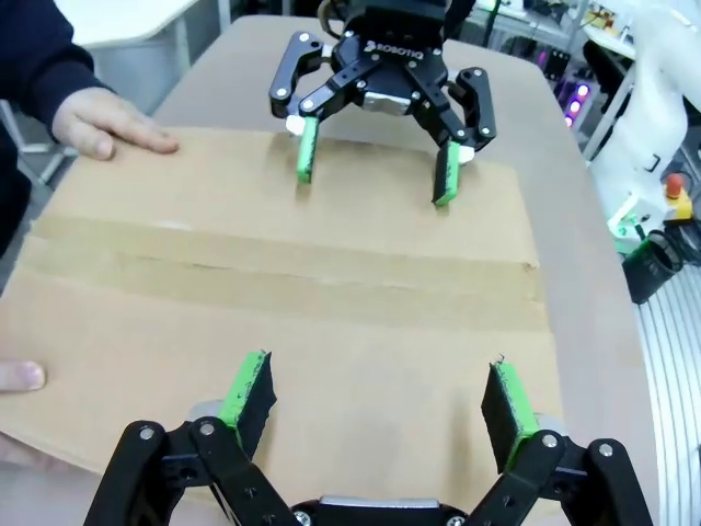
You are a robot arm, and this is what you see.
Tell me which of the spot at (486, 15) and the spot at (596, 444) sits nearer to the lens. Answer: Of the spot at (596, 444) and the spot at (486, 15), the one nearer the lens is the spot at (596, 444).
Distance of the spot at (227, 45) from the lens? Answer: From where the picture was taken, the spot at (227, 45) is about 57.6 centimetres away.
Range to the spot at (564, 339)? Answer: The distance from the camera to the spot at (564, 339) is 32.9 centimetres.
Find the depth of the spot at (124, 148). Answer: In camera coordinates, the spot at (124, 148) has a depth of 26.8 centimetres.
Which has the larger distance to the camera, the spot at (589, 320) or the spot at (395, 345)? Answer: Checking the spot at (589, 320) against the spot at (395, 345), the farther from the camera turns out to be the spot at (589, 320).
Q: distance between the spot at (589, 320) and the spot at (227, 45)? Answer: The distance separating the spot at (589, 320) and the spot at (227, 45) is roughly 65.9 centimetres.
